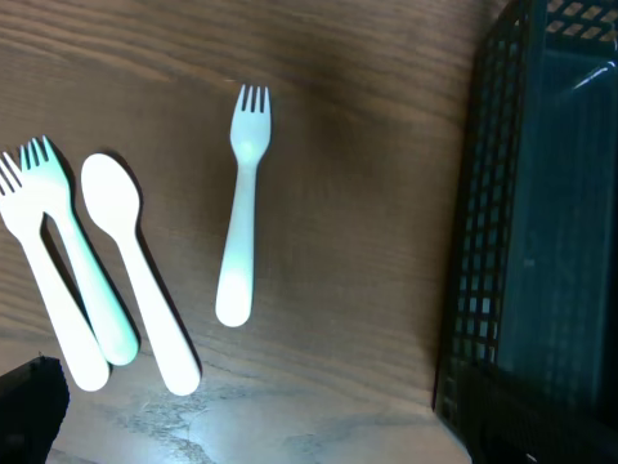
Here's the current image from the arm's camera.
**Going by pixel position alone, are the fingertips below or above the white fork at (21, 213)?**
The fingertips appear below the white fork at (21, 213) in the shot.

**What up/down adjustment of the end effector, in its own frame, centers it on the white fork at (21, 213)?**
The up/down move of the end effector in its own frame that lines it up with the white fork at (21, 213) is 0.034 m down.

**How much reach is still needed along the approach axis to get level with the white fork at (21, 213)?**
That'd be 0.174 m.

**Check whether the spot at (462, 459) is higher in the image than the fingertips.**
No.

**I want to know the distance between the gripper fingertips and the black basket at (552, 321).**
It measures 0.259 m.

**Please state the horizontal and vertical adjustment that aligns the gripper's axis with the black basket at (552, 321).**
The gripper should go 0.193 m right and 0.096 m down.

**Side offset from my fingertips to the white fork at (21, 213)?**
Approximately 0.149 m left.

